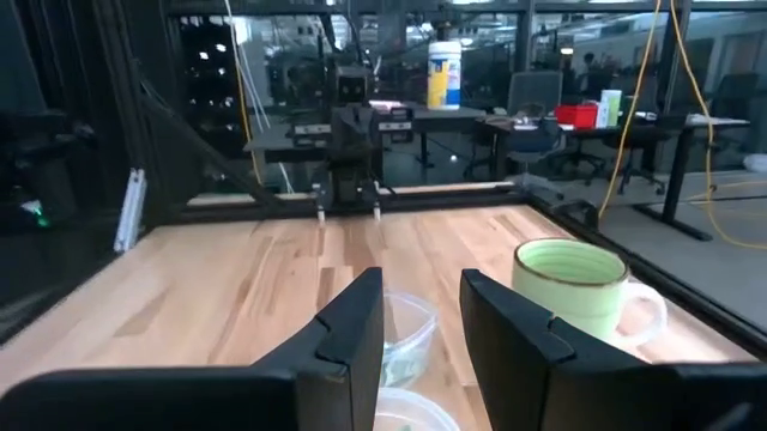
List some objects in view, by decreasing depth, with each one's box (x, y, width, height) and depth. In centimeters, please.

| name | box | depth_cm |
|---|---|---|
| office chair | [695, 73, 64, 95] | 404.4 |
| office chair | [505, 120, 61, 80] | 293.2 |
| office chair | [464, 71, 98, 109] | 292.1 |
| red box | [555, 104, 43, 25] | 257.3 |
| black desk | [407, 104, 80, 65] | 129.6 |
| wipes canister | [428, 41, 33, 69] | 128.2 |
| clear plastic container | [380, 292, 57, 96] | 38.4 |
| green mug | [512, 238, 156, 109] | 29.0 |

